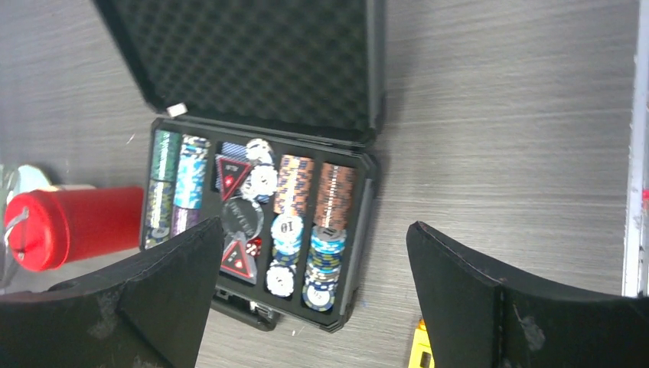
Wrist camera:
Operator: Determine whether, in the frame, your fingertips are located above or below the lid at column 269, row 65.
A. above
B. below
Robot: B
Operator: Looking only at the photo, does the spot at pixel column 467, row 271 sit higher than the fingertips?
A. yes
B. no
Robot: B
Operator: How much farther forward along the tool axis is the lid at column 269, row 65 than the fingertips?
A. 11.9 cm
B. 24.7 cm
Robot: B
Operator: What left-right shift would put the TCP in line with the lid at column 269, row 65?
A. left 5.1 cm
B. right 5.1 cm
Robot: A
